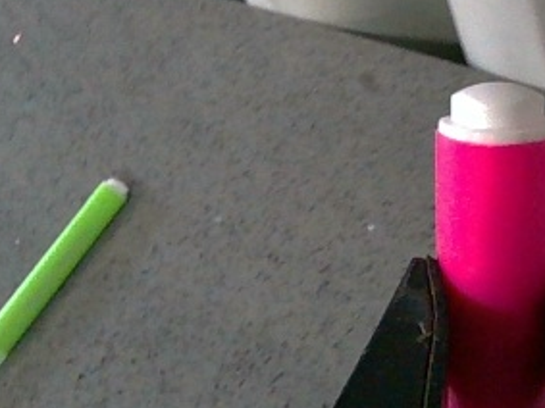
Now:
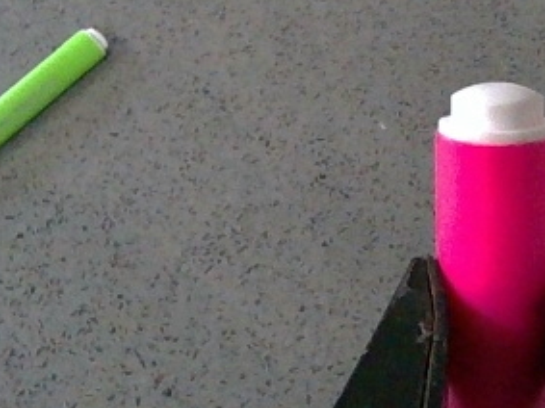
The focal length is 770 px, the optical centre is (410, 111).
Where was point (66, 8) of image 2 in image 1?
[87, 159]
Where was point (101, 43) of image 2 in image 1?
[122, 187]
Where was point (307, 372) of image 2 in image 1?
out of view
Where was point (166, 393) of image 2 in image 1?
out of view
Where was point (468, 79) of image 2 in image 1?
hidden
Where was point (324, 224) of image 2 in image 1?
[333, 327]
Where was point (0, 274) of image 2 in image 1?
out of view
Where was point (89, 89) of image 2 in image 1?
[118, 233]
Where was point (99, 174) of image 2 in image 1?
[138, 310]
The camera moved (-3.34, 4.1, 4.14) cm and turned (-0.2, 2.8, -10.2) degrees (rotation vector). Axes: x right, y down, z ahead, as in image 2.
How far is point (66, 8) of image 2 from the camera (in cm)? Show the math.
Match in image 1: (87, 159)
Lens distortion: small
Without the rotation = (87, 159) rotated by (0.2, -2.8, 10.2) degrees = (39, 95)
Parallax in y = 95 - 8 = 87 px
Pixels from centre = 95 - 111 = -16 px
Depth = (focal length × move down - pixels from centre × move ahead) / parallax = (770 × 4.1 - (-16) × 4.14) / 87 = (3157 - (-66.24)) / 87 = 3223.24 / 87 = 37.0 cm
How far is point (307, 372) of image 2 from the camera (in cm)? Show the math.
Match in image 1: out of view, so can't triangulate
Depth ≈ 25.6 cm
